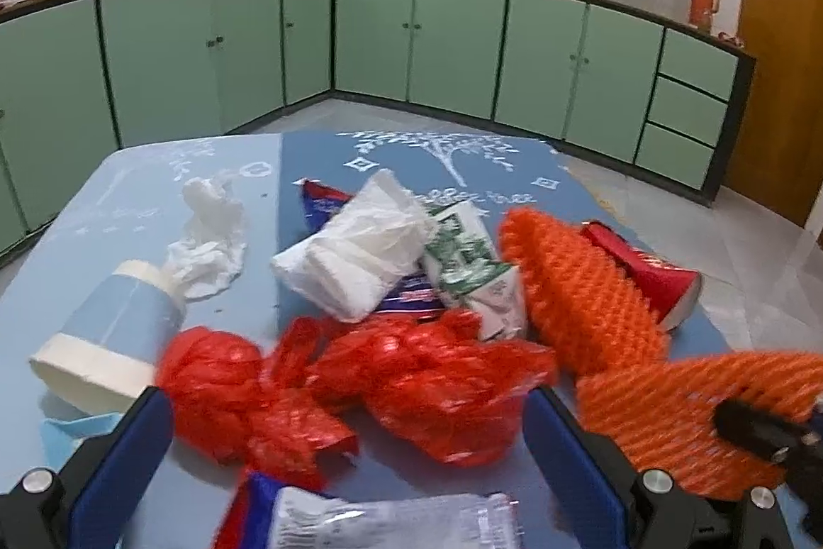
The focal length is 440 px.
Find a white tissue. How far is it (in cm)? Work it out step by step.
Pixel: (371, 245)
Edges: (331, 218), (390, 289)
Apparent span = sqrt((390 - 331)^2 + (289 - 218)^2) = 92 px
True span ≈ 5.6 cm
Depth = focal length * true span / apparent span = 440 * 5.6 / 92 = 26.8 cm
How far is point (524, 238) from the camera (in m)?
0.233
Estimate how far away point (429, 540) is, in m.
0.131
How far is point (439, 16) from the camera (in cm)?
182.4
